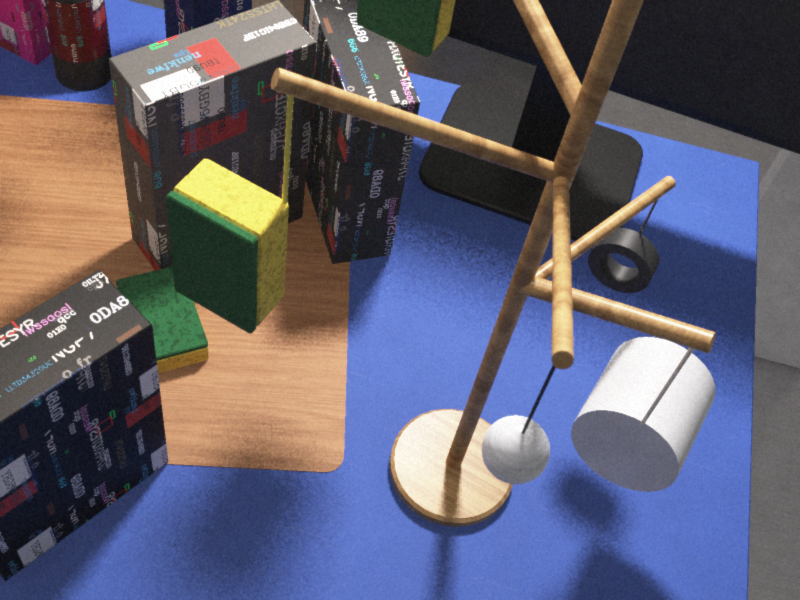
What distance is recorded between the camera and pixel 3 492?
0.703 meters

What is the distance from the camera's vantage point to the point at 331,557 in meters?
0.840

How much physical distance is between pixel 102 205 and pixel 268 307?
17.26 inches

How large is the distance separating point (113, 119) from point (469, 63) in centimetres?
162.5

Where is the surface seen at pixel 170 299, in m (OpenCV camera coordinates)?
(-0.205, 0.000, 0.928)

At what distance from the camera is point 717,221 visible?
1109mm

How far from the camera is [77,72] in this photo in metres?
1.078

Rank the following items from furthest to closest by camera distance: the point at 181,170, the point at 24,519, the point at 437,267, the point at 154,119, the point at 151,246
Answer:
the point at 437,267, the point at 151,246, the point at 181,170, the point at 154,119, the point at 24,519

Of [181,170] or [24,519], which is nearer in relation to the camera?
[24,519]

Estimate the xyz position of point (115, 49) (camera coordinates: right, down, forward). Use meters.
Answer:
(-0.313, -0.276, 1.142)

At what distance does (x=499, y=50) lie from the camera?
3.330 feet

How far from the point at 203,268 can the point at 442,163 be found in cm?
52.1

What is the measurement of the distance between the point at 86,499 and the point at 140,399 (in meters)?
0.106

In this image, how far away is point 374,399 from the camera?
92.9 cm

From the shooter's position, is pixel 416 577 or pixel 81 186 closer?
pixel 416 577

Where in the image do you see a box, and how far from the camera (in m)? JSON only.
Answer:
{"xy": [210, 114], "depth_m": 0.841}

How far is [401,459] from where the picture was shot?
34.75 inches

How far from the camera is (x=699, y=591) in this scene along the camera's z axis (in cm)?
86.3

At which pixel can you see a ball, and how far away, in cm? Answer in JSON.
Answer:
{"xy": [515, 450], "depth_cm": 47.3}
